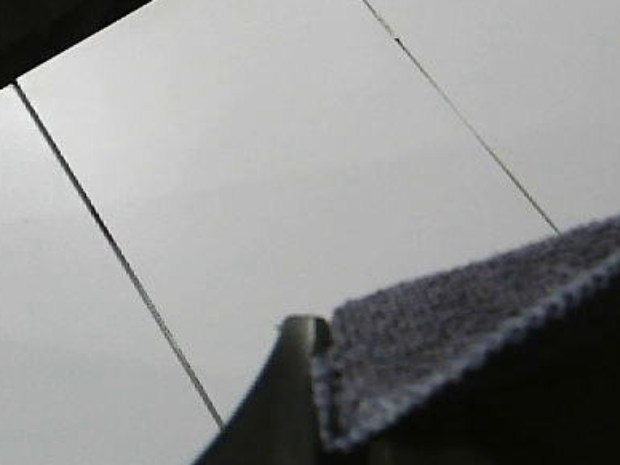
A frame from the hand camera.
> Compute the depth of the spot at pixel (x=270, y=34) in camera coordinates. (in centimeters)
I'd say 90.4 centimeters.
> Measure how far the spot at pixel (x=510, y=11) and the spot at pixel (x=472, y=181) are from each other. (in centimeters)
I get 21.7 centimeters.
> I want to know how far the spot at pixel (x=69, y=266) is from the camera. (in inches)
Maybe 32.6 inches.
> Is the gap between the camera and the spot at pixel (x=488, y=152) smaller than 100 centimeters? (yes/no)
yes
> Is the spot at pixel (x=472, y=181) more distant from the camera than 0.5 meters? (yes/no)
yes
